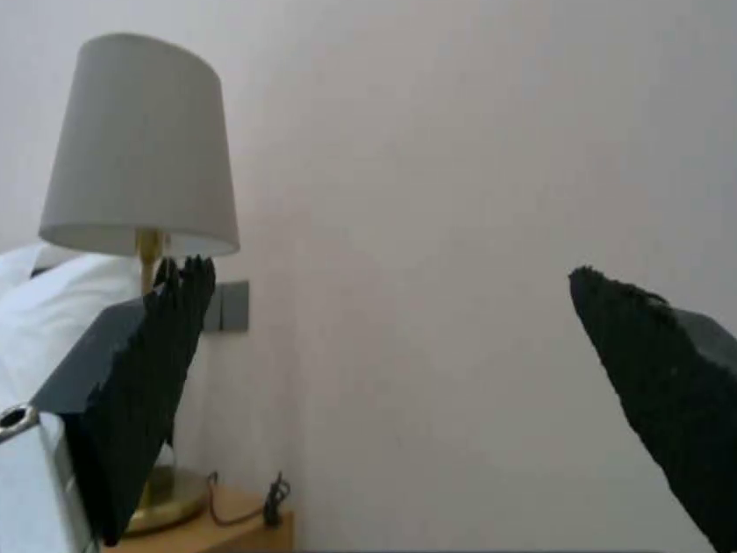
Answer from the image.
Let me know the depth of the spot at (482, 308). In inches, please. Just the number.
Answer: 26.6
how much further is the spot at (50, 330) than the spot at (364, 472) from the cam
In inches, please. Just the number.
Answer: 6.7
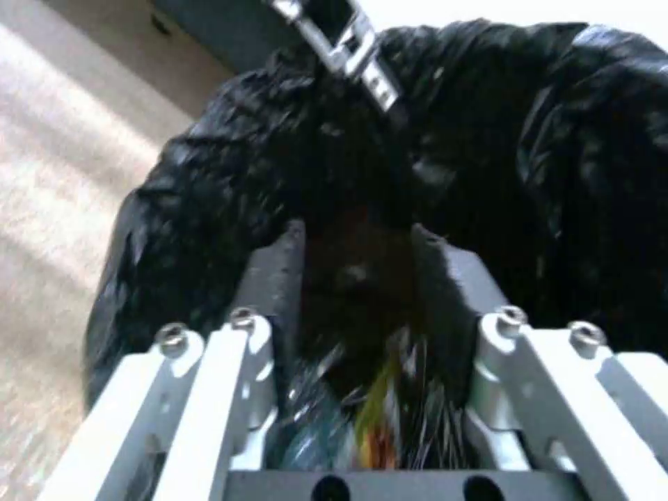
Let me know the depth of the spot at (44, 300). In inches, please. Just the number.
Answer: 16.5
how much further is the spot at (101, 243) than the spot at (65, 405) from the cam
In inches, please. Just the number.
Answer: 5.1
